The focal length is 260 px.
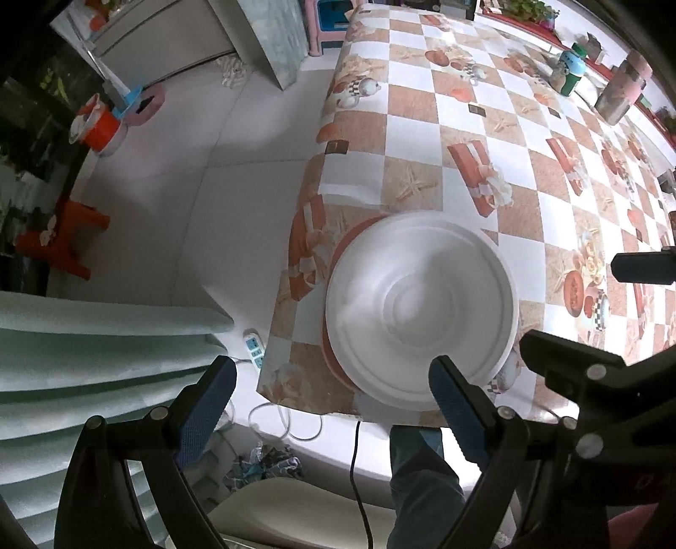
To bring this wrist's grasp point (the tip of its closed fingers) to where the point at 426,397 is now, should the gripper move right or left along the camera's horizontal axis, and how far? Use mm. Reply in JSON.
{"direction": "right", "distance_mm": 64}

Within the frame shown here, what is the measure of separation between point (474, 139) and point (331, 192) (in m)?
0.186

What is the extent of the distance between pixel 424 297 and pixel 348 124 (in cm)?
21.0

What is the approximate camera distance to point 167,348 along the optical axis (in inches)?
23.90

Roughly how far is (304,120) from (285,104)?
17.0cm

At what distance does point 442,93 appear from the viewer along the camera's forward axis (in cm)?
25.5

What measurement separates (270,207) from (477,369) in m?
0.878

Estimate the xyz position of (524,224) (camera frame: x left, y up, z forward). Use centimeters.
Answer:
(-20.2, 6.8, 21.8)

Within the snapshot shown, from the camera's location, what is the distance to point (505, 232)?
22.0 centimetres

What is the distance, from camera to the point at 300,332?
235 mm

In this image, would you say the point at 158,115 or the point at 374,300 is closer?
the point at 374,300

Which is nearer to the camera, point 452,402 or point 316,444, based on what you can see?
point 452,402

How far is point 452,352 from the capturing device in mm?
180

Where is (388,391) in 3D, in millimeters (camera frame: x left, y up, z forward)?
(-37, -71, 168)

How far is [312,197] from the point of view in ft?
0.819

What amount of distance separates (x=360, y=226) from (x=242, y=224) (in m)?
0.807

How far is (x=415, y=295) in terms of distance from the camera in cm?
20.1

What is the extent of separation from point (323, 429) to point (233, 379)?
0.788 m

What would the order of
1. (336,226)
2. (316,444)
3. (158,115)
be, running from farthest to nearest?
(158,115)
(316,444)
(336,226)

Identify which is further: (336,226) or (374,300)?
(336,226)

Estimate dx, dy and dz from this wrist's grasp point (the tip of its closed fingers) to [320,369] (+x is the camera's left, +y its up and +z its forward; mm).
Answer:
(12, -38, 97)

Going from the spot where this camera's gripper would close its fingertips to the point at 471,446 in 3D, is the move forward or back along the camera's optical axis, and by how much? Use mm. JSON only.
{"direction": "back", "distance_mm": 66}

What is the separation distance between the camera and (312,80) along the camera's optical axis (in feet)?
3.229

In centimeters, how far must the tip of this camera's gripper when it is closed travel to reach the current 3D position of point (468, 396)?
7.3

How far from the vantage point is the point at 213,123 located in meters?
1.018

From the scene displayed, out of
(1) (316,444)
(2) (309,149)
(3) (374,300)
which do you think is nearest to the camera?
(3) (374,300)

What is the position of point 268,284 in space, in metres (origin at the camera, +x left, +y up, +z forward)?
(0.220, 0.014, 0.858)
